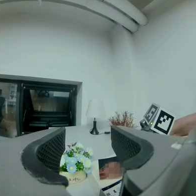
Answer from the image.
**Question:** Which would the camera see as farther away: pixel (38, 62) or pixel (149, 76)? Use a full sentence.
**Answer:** Of the two, pixel (38, 62) and pixel (149, 76), the farther is pixel (149, 76).

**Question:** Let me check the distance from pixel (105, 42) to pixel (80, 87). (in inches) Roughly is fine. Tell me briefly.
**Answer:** The real-world distance between pixel (105, 42) and pixel (80, 87) is approximately 40in.

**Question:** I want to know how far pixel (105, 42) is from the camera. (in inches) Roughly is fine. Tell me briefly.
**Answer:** The picture puts pixel (105, 42) at a depth of 48in.

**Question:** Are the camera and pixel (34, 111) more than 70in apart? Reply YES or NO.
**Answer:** NO

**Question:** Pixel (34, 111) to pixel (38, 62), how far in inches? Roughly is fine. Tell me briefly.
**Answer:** The Euclidean distance from pixel (34, 111) to pixel (38, 62) measures 34in.

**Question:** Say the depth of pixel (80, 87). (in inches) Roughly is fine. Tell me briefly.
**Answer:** From the lens, pixel (80, 87) is about 41in away.

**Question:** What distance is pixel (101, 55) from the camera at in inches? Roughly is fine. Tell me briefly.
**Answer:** From the lens, pixel (101, 55) is about 46in away.

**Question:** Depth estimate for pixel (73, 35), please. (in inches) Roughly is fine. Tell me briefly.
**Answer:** From the lens, pixel (73, 35) is about 36in away.

